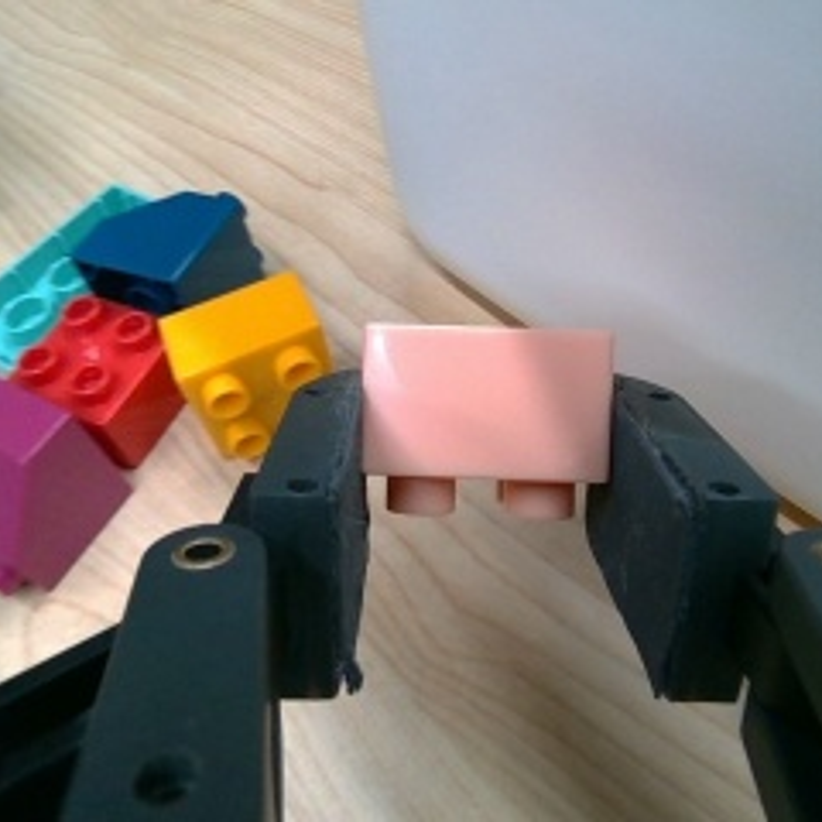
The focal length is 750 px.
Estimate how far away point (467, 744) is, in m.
0.134
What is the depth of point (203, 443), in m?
0.179
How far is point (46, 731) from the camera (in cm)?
6.5
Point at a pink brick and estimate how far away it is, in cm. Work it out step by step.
Location: (484, 405)
Endpoints: (485, 476), (489, 329)
Apparent size = √((489 - 485)² + (476 - 329)²) = 147 px
True size ≈ 1.9 cm
Depth = focal length × true size / apparent size = 750 × 1.9 / 147 = 9.7 cm
